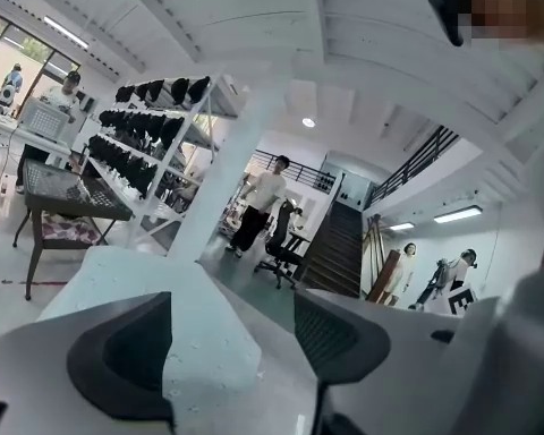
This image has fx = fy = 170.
- distance from camera to the surface at <118, 109>: 4.7 ft
- more distant of the surface at <303, 249> / the surface at <235, 69>: the surface at <303, 249>
- further back: the surface at <161, 275> or the surface at <266, 282>: the surface at <266, 282>
- which nearer the surface at <152, 288> or the surface at <377, 142>: the surface at <152, 288>
- est. distance the surface at <303, 249> to the surface at <161, 275>: 9.4 ft
